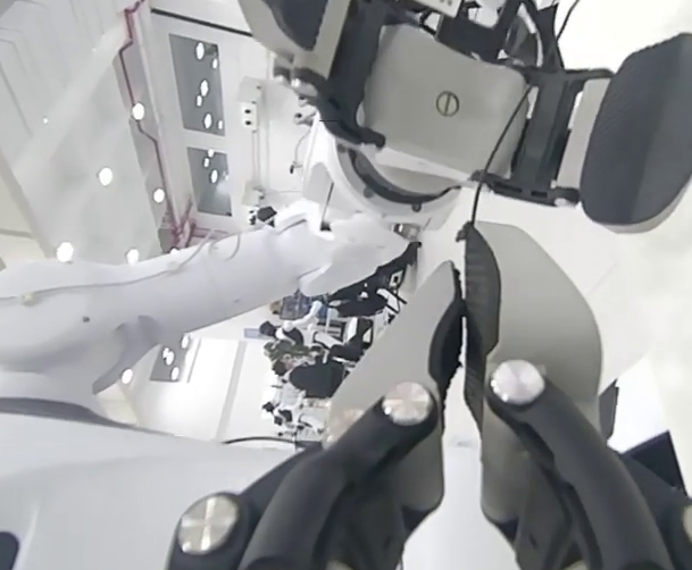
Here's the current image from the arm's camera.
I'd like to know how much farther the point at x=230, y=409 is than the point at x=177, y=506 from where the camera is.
5335mm
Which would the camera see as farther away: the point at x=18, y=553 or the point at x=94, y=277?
the point at x=94, y=277
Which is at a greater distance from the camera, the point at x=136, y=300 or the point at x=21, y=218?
the point at x=21, y=218
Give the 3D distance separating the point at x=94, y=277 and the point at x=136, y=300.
42mm
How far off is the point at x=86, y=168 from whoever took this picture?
6078mm
